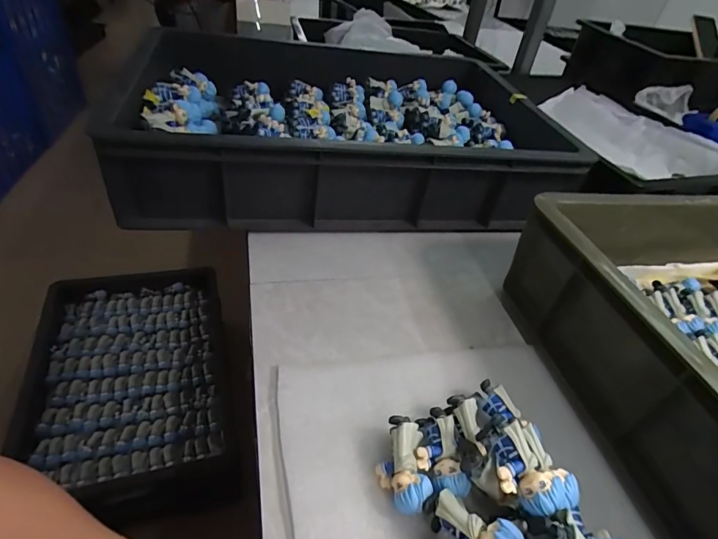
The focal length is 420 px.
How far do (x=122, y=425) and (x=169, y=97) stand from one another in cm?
69.9

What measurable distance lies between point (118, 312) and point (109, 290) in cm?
7.1

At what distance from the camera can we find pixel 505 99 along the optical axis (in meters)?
0.687

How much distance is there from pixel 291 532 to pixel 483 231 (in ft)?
1.438

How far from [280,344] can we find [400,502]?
0.172 metres

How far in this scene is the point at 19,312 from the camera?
50.79 inches

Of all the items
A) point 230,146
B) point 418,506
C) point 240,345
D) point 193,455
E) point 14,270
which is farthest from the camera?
point 14,270

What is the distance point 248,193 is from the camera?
1.571 ft

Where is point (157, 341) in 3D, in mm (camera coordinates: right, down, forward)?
(-503, 180, 1047)

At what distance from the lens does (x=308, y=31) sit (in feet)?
3.619

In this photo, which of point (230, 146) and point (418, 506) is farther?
point (230, 146)

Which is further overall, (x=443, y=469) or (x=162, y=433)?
(x=162, y=433)

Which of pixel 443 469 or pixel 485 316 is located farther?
pixel 485 316

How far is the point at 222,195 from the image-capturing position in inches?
18.80

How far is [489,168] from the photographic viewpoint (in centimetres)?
51.4

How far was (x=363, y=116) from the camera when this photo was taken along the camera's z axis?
678 mm

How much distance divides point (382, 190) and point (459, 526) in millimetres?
355

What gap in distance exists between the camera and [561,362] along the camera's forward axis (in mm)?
460

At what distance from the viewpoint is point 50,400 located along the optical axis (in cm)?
89.9

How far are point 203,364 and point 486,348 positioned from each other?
0.785 m

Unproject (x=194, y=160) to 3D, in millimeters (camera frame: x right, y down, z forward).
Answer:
(-171, -114, 435)

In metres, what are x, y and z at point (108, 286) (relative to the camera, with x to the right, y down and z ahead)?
(-0.675, 0.046, 1.126)

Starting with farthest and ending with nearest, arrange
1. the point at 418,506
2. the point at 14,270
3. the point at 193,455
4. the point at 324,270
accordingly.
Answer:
1. the point at 14,270
2. the point at 193,455
3. the point at 324,270
4. the point at 418,506
